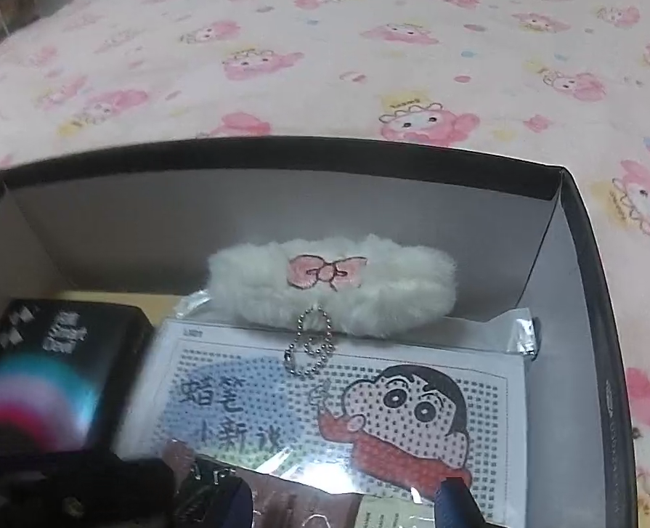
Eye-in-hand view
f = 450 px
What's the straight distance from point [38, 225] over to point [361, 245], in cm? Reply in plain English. Taking depth into account, point [38, 225] and point [361, 245] are 19.6 cm apart.
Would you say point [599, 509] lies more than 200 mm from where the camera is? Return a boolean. False
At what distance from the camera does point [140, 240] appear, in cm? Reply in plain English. The z-distance from the camera to point [140, 240] is 23.6 cm.
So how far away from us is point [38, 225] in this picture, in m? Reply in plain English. The estimated depth of point [38, 225] from the camera is 0.236 m.
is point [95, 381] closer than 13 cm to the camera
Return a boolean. False
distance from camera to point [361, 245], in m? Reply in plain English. Point [361, 245] lies at roughly 0.195 m from the camera.
